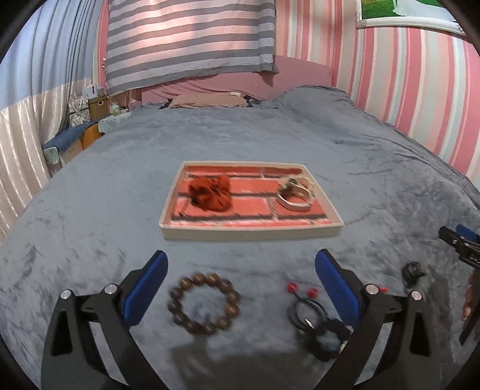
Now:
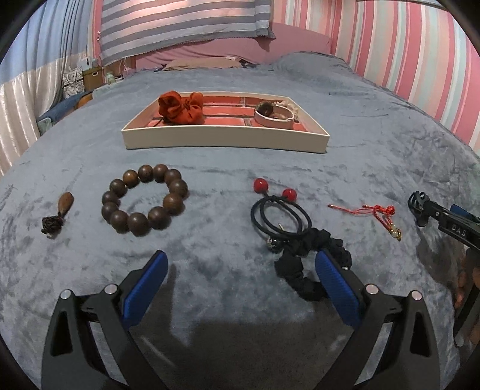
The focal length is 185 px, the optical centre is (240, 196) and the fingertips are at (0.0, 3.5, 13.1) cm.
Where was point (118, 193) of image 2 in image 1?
[178, 297]
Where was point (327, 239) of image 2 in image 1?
[338, 325]
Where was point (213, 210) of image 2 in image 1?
[261, 312]
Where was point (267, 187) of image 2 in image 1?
[297, 288]
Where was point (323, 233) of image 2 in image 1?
[337, 322]
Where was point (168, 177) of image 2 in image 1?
[222, 287]
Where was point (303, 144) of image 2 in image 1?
[321, 232]
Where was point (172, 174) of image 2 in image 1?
[225, 284]
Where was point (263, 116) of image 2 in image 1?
[285, 201]
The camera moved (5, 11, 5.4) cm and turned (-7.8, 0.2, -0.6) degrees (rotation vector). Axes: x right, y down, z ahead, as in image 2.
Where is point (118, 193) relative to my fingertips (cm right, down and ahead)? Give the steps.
In image 1: (178, 297)
Lens distortion: too large to triangulate
Estimated depth ≈ 17.0 cm
Right of the camera ≈ -13.3 cm
Down from the camera ≈ -0.4 cm
Offset = (right, down, depth) − fingertips = (-13.3, -0.4, 17.0) − (0.0, 3.5, 13.1) = (-13.3, -3.9, 3.9) cm
Between the fingers? no
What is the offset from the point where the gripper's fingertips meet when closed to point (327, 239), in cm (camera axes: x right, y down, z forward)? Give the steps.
In image 1: (338, 325)
Lens distortion: too large to triangulate
Estimated depth ≈ 14.1 cm
Right of the camera ≈ 7.3 cm
Down from the camera ≈ 3.6 cm
Offset = (right, down, depth) − fingertips = (7.3, 3.6, 14.1) − (0.0, 3.5, 13.1) = (7.3, 0.1, 1.0) cm
Between the fingers? no
